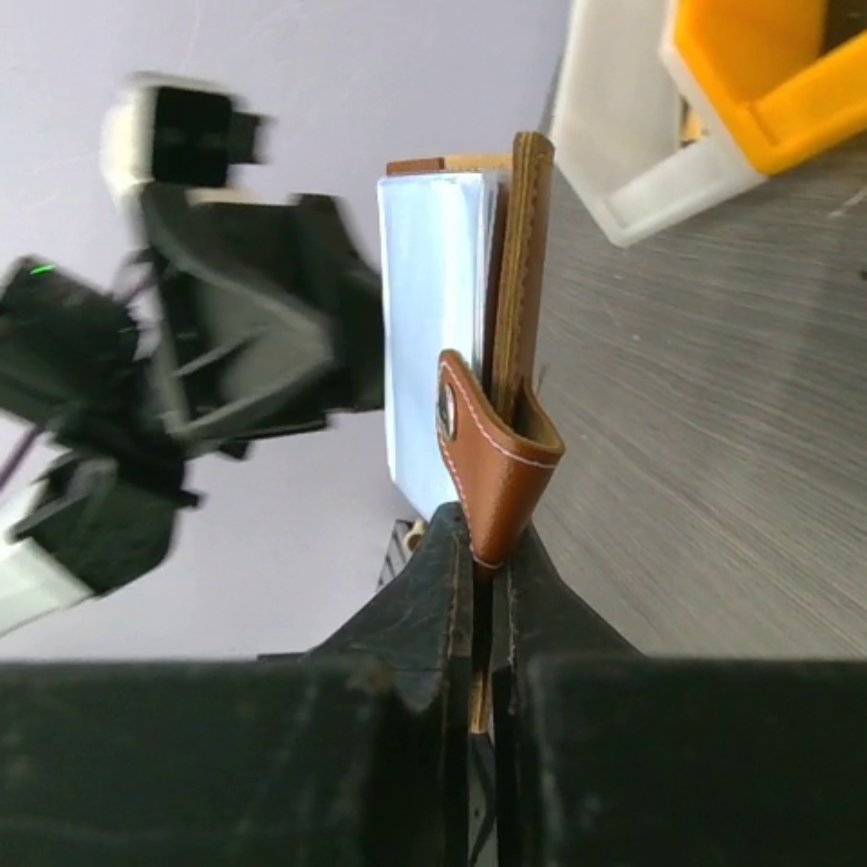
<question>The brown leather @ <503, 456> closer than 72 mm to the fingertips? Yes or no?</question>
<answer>Yes.</answer>
